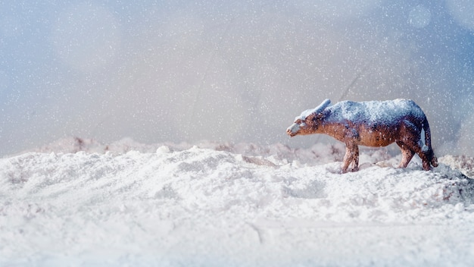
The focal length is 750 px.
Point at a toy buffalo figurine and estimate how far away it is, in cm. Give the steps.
Location: (371, 128)
Opposite edges: (295, 117), (430, 136)
Size in the image = √((430 - 295)² + (136 - 117)²) = 136 px
Actual size ≈ 9.1 cm
Depth = focal length × actual size / size in the image = 750 × 9.1 / 136 = 50.2 cm
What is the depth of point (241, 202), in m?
0.431
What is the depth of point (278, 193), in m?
0.443
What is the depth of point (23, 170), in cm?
50.3
